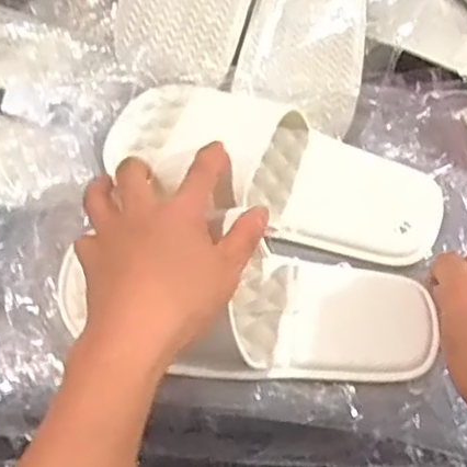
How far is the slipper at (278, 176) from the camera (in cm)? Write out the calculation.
Edge pixels: (121, 112), (439, 232)
Physical size across the line of sight ≈ 25.3 cm
Size in the image = √((439 - 121)² + (232 - 112)²) = 340 px
Focal length ≈ 700 px
Distance = focal length · physical size / size in the image = 700 · 25.3 / 340 = 52.1 cm
